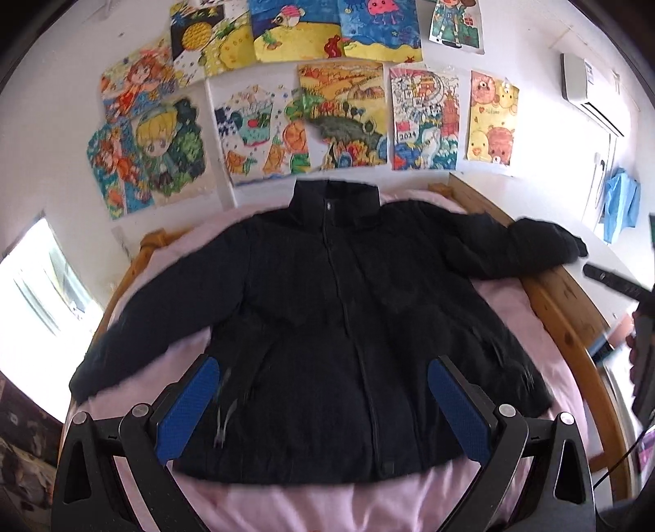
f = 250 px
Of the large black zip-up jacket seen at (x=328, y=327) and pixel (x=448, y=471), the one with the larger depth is the large black zip-up jacket seen at (x=328, y=327).
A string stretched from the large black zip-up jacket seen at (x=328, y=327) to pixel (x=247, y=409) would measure 19.3 centimetres.
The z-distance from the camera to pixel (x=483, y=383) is 25.9 centimetres.
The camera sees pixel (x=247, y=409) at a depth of 25.7 centimetres.
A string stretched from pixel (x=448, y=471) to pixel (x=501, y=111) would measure 103.4 centimetres.
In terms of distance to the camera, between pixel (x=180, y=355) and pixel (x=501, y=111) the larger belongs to pixel (x=501, y=111).
